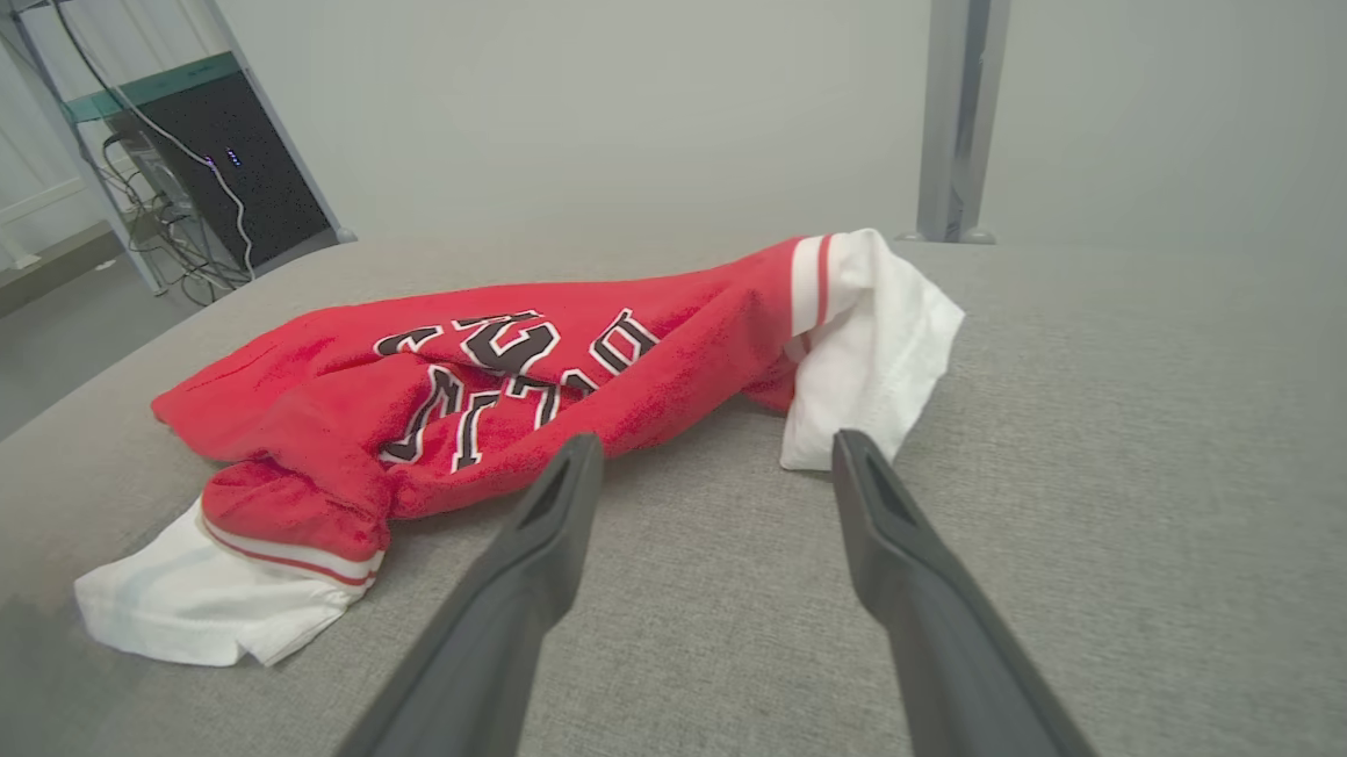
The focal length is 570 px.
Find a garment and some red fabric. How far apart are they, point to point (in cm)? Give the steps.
Garment: pixel (393, 412), depth ≈ 23.4 cm
Red fabric: pixel (295, 409), depth ≈ 21.9 cm
Offset across the image ≈ 3.0 cm
Depth offset = 23.4 − 21.9 = 1.5 cm
Distance = √(offset across the image² + depth offset²) = √(3.0² + 1.5²) = 3.4 cm
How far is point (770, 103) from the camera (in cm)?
63.2
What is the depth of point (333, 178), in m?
0.940
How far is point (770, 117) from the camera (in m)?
0.642
